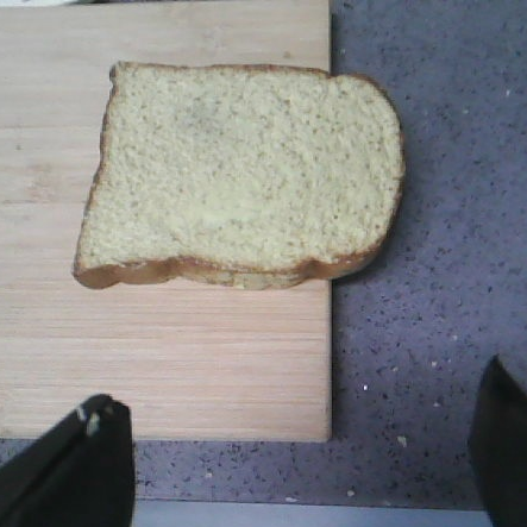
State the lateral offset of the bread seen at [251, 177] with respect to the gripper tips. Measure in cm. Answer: 2.0 cm left
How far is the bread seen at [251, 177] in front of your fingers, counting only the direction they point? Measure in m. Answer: about 0.165 m
